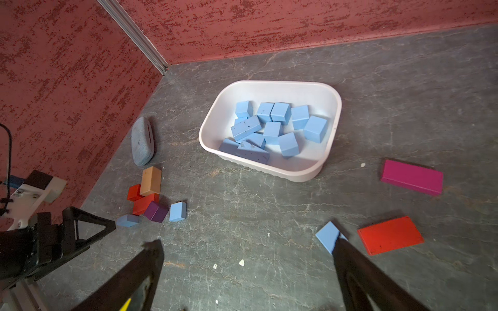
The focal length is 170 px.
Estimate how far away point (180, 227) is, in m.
0.347
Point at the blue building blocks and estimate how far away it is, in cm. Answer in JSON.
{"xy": [272, 129], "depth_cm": 33.1}
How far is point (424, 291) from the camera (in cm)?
19.6
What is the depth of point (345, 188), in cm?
27.1
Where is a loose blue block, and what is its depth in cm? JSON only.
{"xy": [326, 235], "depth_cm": 24.1}
